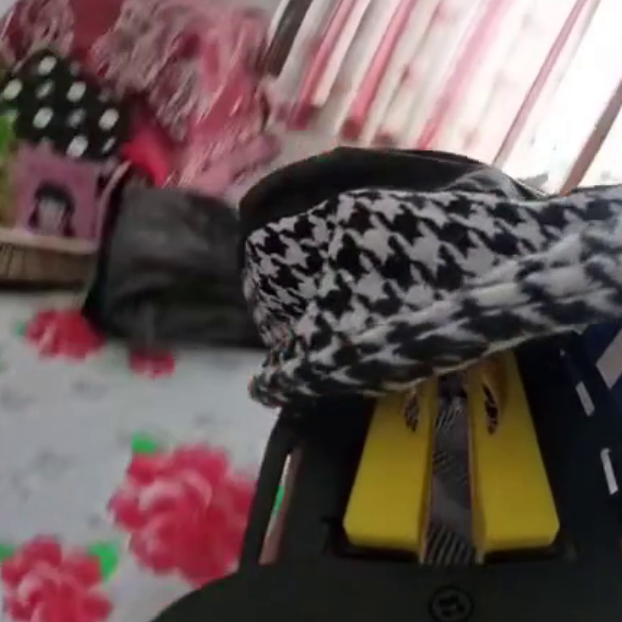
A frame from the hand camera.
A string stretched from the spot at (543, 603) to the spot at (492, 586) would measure 0.8 cm.
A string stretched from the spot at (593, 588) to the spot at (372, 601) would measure 3.1 cm.
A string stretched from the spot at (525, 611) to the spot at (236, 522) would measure 51.9 cm.
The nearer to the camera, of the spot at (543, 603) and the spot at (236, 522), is the spot at (543, 603).
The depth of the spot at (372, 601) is 4.9 cm.
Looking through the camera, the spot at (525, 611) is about 4.1 cm away.
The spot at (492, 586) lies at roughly 4.5 cm from the camera.
